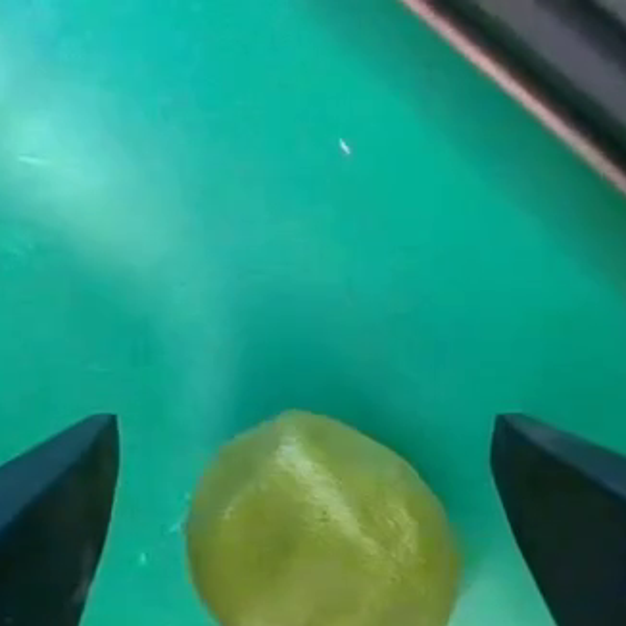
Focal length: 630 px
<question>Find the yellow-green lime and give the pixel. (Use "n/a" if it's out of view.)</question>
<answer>column 323, row 548</answer>
